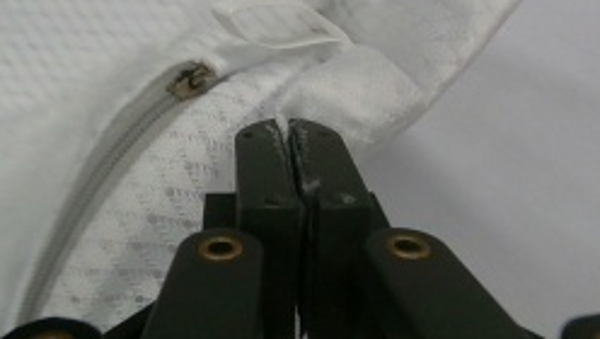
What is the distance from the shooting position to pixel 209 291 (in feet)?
0.205

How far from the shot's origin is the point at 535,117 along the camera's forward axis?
0.182 metres

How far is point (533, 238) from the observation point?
0.162m

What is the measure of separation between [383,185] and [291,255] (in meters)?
0.101

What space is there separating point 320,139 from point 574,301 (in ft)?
0.322

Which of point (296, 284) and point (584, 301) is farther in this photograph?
point (584, 301)

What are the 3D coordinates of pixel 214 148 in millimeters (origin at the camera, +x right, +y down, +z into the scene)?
(-21, -5, 127)

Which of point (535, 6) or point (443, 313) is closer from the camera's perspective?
point (443, 313)

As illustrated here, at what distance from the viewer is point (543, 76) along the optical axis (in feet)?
0.623

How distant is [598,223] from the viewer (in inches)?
6.37

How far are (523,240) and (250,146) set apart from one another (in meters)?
0.102

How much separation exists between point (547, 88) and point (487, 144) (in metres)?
0.032

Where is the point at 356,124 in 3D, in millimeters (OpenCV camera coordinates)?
(13, -11, 127)

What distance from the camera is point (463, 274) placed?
0.069m

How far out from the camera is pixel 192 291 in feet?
0.205

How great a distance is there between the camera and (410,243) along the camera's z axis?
75 mm

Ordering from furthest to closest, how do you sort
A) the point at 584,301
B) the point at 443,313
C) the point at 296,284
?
1. the point at 584,301
2. the point at 296,284
3. the point at 443,313

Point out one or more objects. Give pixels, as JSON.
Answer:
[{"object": "zipper", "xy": [105, 170]}]
